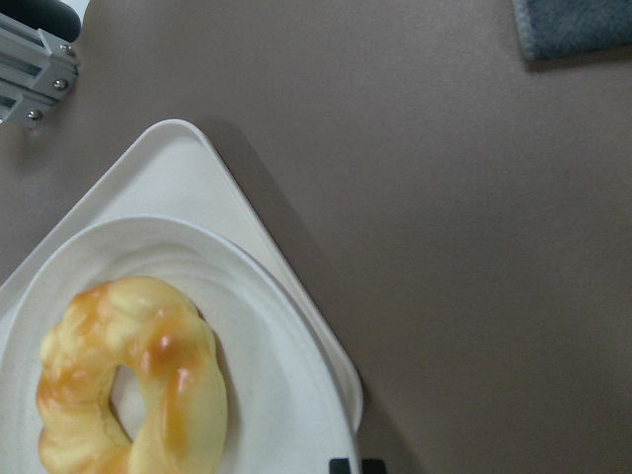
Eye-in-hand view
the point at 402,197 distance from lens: 23.1 cm
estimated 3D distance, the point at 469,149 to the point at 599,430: 13.4 cm
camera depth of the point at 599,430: 18.9 cm
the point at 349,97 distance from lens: 24.8 cm
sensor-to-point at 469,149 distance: 22.0 cm
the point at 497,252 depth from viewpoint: 21.1 cm
